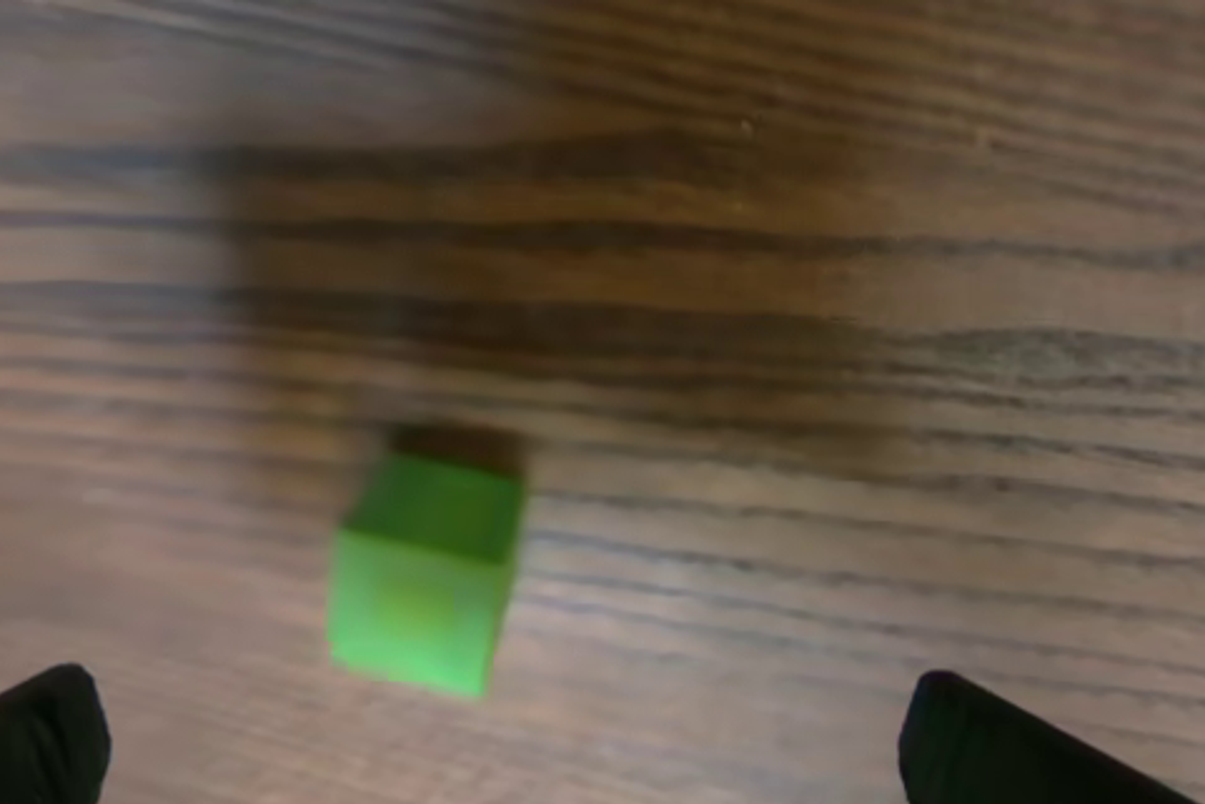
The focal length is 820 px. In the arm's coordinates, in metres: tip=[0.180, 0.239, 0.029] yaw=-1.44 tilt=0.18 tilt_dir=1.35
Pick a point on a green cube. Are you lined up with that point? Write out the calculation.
Green cube: pixel (427, 539)
Where the gripper would land: (557, 526)
Offset right in the picture ≈ -0.016 m
Offset up in the picture ≈ 0.009 m
Picture right, in the arm's axes = (cos(yaw), sin(yaw)) = (cos(-1.44), sin(-1.44)) = (0.130, -0.991)
Picture up, in the arm's axes = (-sin(yaw), cos(yaw)) = (0.991, 0.130)
Move = offset right × picture right + offset up × picture up = -0.016 × (0.130, -0.991) + 0.009 × (0.991, 0.130) = (0.007, 0.017) m
Goal = tip + move = (0.180, 0.239) + (0.007, 0.017) = (0.187, 0.256) m
Distance to move = √(0.007² + 0.017²) = 0.018 m
Lined up (within 0.02 m)? 0.018 < 0.02, so yes
